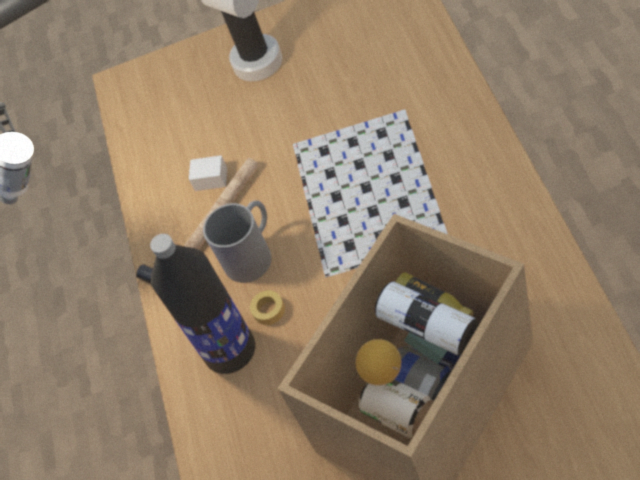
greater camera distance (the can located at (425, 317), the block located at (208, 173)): the block
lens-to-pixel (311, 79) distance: 1.91 m
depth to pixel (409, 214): 1.69 m
